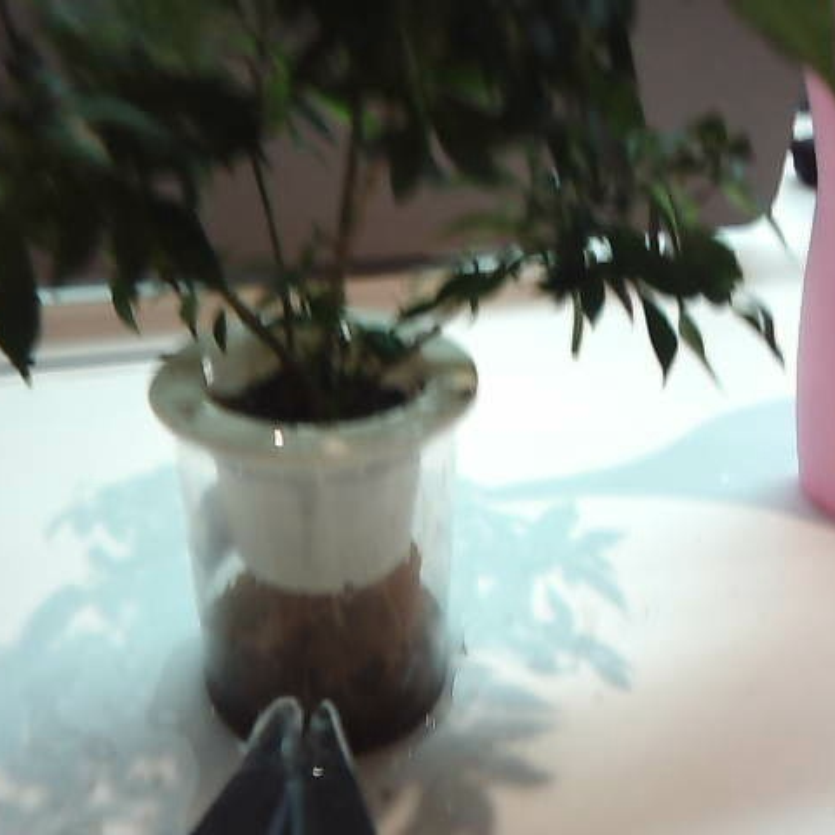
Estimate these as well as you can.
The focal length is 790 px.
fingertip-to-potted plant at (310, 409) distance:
18.0 cm
